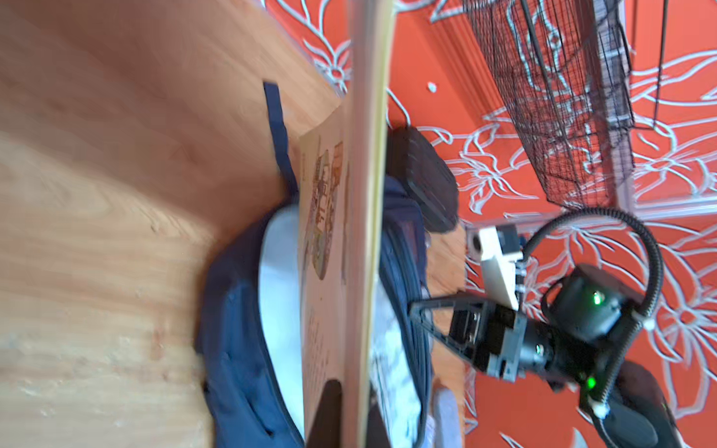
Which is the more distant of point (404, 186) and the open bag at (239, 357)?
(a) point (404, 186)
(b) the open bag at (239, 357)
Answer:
(a) point (404, 186)
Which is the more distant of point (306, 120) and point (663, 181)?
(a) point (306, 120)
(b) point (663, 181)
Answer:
(b) point (663, 181)
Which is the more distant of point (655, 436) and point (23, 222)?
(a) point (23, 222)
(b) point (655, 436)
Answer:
(b) point (655, 436)
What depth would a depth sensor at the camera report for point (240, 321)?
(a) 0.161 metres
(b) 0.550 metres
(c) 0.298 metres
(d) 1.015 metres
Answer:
(c) 0.298 metres
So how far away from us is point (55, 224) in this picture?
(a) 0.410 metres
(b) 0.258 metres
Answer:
(b) 0.258 metres
